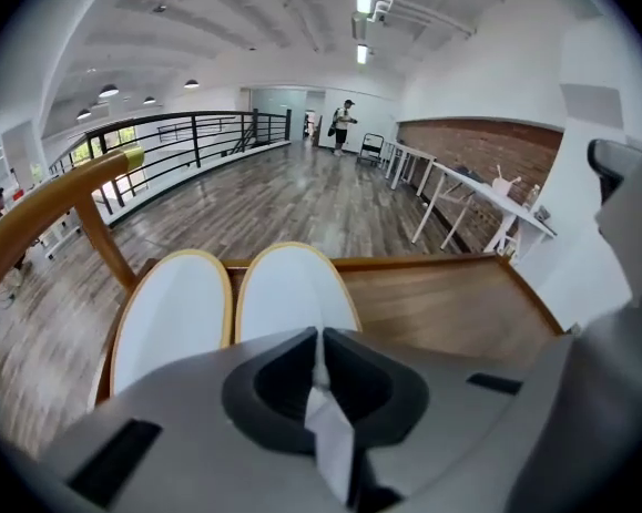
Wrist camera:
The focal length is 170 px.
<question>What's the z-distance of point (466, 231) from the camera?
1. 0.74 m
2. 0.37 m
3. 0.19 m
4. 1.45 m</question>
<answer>4</answer>
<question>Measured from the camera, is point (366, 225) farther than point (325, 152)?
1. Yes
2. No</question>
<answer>2</answer>
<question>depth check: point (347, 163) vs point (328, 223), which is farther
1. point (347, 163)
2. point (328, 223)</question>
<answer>1</answer>
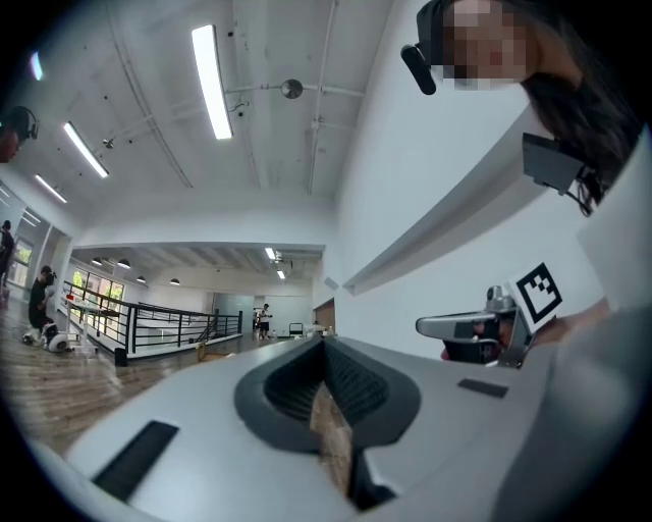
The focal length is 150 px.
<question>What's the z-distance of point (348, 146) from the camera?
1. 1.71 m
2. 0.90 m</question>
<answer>1</answer>
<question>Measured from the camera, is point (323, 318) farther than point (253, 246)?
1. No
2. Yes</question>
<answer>2</answer>
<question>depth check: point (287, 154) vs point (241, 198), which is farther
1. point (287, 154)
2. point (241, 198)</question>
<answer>2</answer>
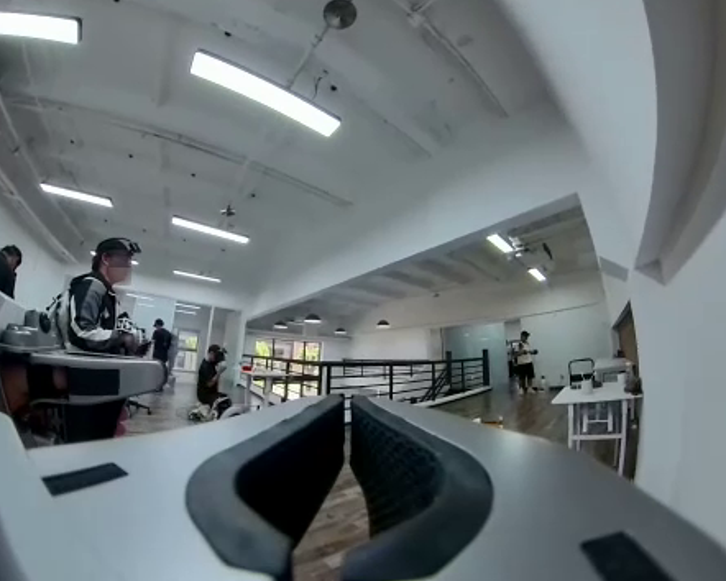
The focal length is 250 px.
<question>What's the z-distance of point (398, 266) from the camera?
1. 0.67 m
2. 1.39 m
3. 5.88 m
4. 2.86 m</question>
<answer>4</answer>
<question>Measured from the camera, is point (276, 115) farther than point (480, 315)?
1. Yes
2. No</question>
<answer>2</answer>
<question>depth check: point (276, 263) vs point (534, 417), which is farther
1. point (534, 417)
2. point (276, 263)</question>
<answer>2</answer>
